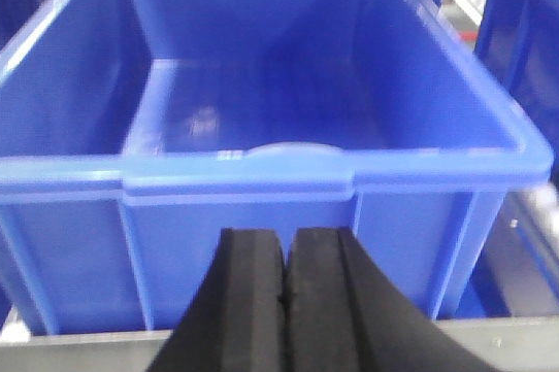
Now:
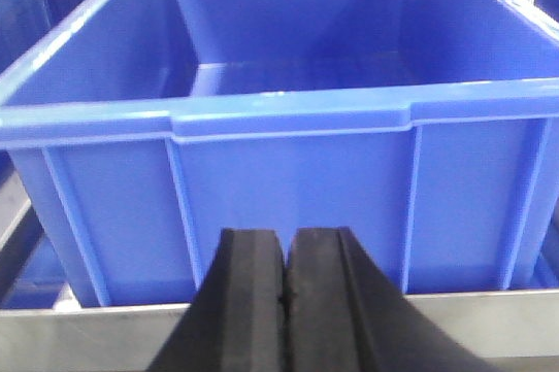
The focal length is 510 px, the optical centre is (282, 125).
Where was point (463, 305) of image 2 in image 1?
hidden
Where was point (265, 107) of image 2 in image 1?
[216, 172]
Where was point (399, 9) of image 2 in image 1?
[354, 20]
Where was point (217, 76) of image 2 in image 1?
[170, 79]
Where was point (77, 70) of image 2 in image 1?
[26, 96]
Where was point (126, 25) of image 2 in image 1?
[77, 35]
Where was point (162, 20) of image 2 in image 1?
[115, 20]
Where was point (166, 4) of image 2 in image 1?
[120, 3]
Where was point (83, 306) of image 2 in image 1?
[31, 334]
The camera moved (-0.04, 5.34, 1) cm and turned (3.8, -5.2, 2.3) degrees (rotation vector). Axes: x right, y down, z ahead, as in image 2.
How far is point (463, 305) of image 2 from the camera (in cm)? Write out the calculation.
Match in image 1: hidden, so can't triangulate
Depth: about 33.1 cm
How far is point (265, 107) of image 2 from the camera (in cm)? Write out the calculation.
Match in image 1: (216, 172)
Lens distortion: small
Corrected for the turn = (216, 172) rotated by (-3.8, 5.2, -2.3) degrees = (265, 208)
Parallax in y = 208 - 107 = 101 px
Pixels from centre = 208 - 125 = 83 px
Depth = (focal length * move down - pixels from centre * move ahead) / parallax = (510 * 5.34 - 83 * 1) / 101 = (2723.4 - 83) / 101 = 2640.4 / 101 = 26.1 cm
